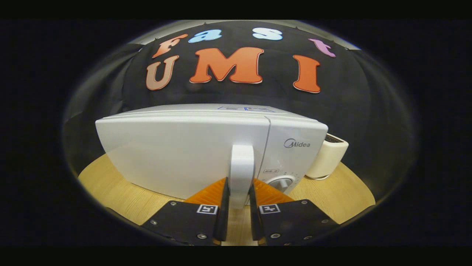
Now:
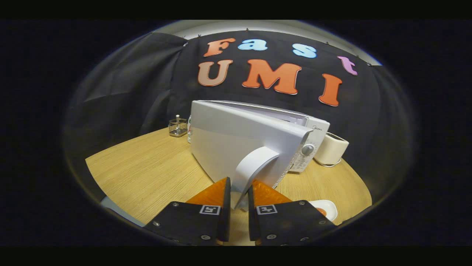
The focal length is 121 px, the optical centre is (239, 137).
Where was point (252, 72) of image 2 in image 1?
[200, 63]
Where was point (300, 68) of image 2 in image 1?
[262, 50]
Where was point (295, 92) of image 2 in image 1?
[259, 80]
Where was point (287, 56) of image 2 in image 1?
[245, 40]
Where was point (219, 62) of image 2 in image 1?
[165, 61]
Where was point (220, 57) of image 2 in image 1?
[167, 55]
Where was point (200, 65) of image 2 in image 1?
[148, 67]
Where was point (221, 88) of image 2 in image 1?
[170, 89]
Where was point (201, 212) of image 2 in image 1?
on the gripper
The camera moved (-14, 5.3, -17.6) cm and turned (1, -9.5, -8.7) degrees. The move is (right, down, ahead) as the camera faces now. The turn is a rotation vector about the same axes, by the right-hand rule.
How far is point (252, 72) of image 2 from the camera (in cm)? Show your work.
Same point in image 1: (200, 63)
Lens distortion: too large to triangulate
Depth by eye ~ 73.8 cm
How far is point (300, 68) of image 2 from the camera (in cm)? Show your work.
Same point in image 1: (262, 50)
Lens distortion: too large to triangulate
Depth by eye ~ 62.8 cm
